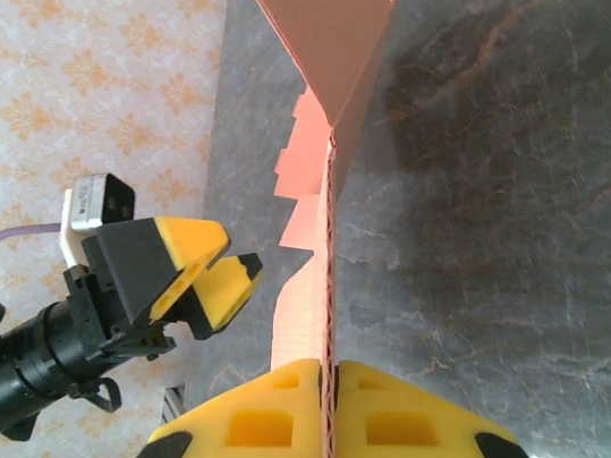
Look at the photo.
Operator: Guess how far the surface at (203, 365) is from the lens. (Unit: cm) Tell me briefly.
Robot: The depth is 59.5 cm.
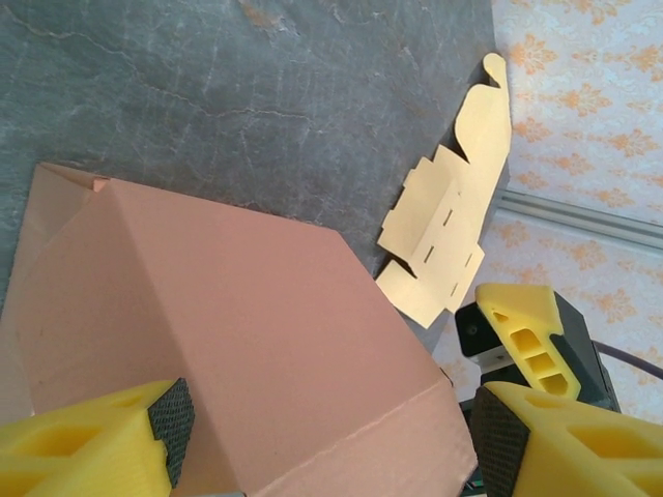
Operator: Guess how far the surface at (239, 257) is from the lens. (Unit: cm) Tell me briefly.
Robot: The depth is 15.3 cm.
